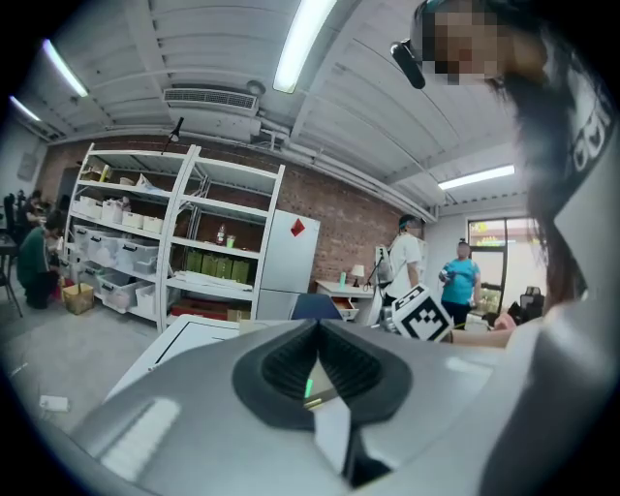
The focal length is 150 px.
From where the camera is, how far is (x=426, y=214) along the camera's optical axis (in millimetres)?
2807

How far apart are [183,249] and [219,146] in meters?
1.615

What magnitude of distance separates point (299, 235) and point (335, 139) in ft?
5.399

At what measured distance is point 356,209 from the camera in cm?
262.5

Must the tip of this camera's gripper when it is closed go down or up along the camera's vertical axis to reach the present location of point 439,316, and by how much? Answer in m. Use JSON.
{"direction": "down", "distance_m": 0.039}

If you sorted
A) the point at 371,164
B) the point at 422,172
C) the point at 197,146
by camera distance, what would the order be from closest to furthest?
the point at 197,146 < the point at 422,172 < the point at 371,164

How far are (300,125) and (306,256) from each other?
169.8cm

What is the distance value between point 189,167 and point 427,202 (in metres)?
4.593

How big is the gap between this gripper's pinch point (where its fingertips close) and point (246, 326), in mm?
439

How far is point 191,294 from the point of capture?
1.579m

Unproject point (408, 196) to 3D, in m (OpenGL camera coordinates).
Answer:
(2.305, 1.238, -3.034)

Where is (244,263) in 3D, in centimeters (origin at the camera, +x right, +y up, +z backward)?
(-76.5, -18.5, -156.4)

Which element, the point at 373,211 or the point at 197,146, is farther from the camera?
the point at 373,211

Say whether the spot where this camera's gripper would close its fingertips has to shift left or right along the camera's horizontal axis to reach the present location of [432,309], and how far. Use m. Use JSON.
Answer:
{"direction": "right", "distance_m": 0.153}

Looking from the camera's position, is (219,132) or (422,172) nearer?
(219,132)

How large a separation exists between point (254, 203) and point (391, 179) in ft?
8.205

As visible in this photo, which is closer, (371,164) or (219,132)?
(219,132)

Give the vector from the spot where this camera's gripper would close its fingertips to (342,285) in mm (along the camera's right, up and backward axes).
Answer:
(426, -487, -1923)

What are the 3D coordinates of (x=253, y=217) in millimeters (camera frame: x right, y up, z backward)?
(-682, 351, -1609)

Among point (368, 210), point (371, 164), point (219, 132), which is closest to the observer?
point (219, 132)

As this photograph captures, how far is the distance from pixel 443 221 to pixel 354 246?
2742mm

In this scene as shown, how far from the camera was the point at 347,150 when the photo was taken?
212.3 centimetres

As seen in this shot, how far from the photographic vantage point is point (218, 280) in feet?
4.547

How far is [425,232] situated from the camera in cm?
342.4

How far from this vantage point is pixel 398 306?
7.99 inches

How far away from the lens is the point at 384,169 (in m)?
2.366

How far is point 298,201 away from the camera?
2.225m
